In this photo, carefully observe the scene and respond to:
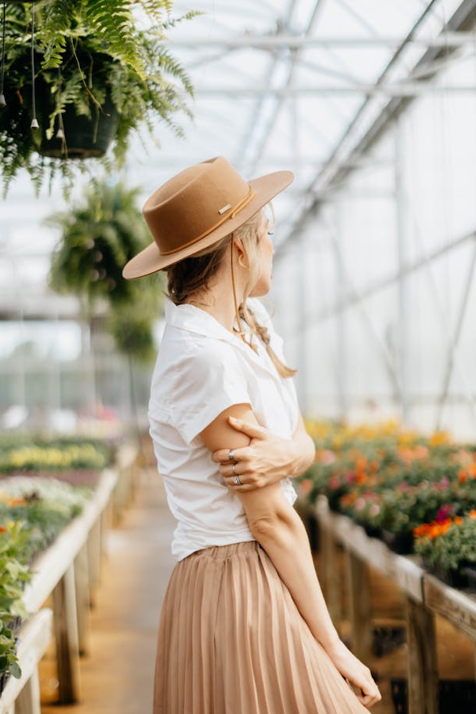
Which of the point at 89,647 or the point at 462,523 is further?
the point at 89,647

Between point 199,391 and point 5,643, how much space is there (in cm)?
74

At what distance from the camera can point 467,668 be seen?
12.6ft

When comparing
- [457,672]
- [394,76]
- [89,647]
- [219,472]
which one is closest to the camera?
[219,472]

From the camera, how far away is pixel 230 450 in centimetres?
132

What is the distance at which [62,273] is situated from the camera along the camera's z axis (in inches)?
226

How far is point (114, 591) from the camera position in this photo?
18.7 feet

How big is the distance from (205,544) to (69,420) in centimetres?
1492

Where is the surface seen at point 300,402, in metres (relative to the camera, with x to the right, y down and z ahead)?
(1.13, 0.83, 15.49)

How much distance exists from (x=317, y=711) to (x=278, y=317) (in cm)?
1684

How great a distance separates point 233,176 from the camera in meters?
1.46

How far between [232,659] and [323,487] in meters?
3.61

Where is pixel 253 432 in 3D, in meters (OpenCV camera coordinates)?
(0.02, 0.12, 1.34)

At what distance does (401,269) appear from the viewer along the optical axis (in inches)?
309

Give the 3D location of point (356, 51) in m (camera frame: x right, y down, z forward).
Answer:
(0.97, -2.50, 6.94)

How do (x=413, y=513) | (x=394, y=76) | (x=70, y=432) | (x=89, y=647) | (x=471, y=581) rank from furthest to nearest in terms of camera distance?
(x=70, y=432), (x=394, y=76), (x=89, y=647), (x=413, y=513), (x=471, y=581)

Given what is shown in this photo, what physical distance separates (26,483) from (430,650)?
2.87 m

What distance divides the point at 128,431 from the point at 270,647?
16.2 m

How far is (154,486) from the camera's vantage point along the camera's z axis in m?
12.3

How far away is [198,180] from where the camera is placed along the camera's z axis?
1.42 m

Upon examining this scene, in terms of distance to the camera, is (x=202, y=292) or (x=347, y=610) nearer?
(x=202, y=292)

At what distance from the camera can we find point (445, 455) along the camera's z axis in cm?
472

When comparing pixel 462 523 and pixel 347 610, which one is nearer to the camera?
pixel 462 523
